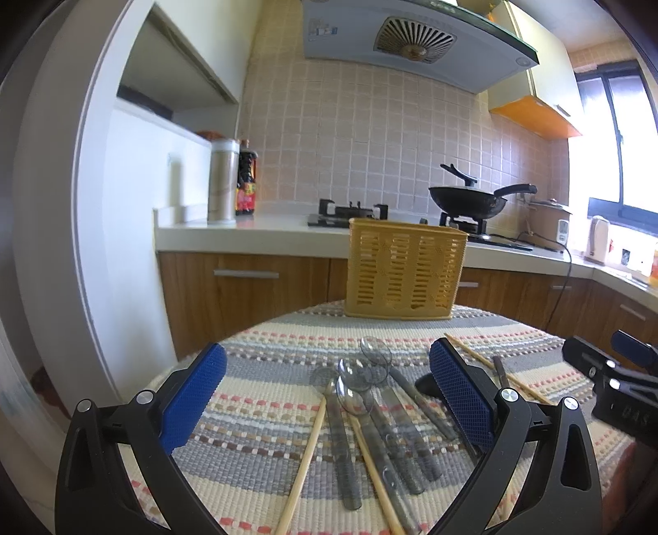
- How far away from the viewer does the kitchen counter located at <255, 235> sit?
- Approximately 47.8 cm
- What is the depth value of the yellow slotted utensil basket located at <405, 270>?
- Approximately 36.1 cm
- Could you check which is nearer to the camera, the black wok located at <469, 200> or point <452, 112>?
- The black wok located at <469, 200>
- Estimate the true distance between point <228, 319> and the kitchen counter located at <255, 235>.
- Approximately 21.1 cm
